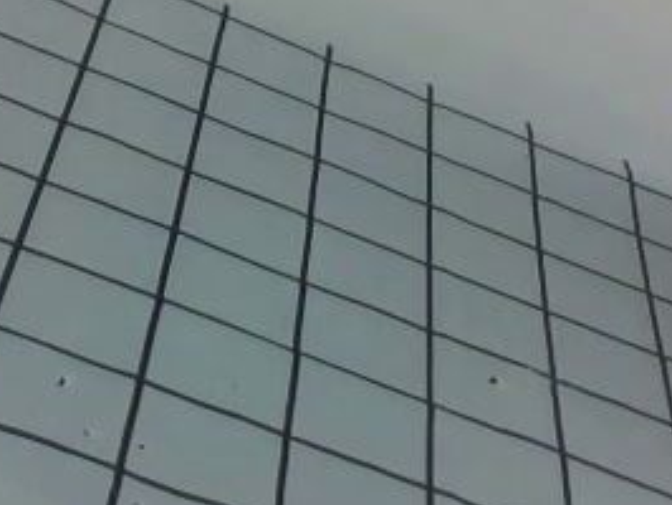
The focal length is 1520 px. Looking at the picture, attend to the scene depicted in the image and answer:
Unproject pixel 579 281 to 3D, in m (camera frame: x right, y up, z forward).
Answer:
(0.100, -0.012, 0.642)

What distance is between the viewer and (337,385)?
51.5 cm

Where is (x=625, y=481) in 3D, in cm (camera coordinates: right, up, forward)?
(10.1, -8.1, 54.5)

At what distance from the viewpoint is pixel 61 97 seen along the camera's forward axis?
0.58 metres

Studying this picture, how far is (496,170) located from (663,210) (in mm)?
91

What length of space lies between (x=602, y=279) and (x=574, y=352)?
6.5 centimetres

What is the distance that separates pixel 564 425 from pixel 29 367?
20.3 centimetres

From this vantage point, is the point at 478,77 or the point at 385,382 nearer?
the point at 385,382

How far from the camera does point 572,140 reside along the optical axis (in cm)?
74.7

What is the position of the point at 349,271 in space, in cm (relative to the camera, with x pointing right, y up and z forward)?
(0.5, -0.7, 57.2)

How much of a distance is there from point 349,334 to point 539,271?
0.12m

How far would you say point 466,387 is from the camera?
0.55 m

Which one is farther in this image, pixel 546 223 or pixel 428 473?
pixel 546 223

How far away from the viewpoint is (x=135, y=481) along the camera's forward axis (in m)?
0.44

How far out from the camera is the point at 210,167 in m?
0.59

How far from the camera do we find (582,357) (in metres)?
0.59

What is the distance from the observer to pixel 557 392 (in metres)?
0.57

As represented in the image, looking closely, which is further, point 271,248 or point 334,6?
point 334,6

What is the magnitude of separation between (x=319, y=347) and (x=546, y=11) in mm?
254

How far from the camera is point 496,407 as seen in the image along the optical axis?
545mm

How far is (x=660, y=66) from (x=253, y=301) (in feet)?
0.93
